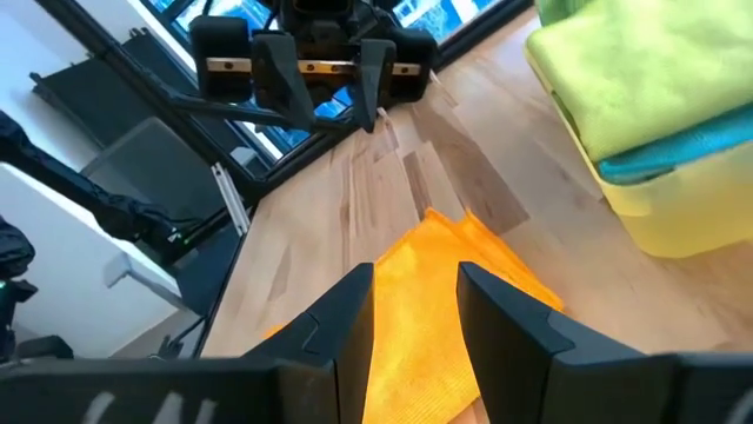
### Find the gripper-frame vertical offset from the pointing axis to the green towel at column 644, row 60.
The up/down offset of the green towel at column 644, row 60 from the tool axis, in the end effector's frame, is 6.2 centimetres up.

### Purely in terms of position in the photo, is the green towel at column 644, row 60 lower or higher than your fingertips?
In the photo, the green towel at column 644, row 60 appears higher than the fingertips.

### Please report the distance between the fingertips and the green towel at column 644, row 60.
Distance from the claw tips to the green towel at column 644, row 60 is estimated at 23.1 centimetres.

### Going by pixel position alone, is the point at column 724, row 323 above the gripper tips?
No.

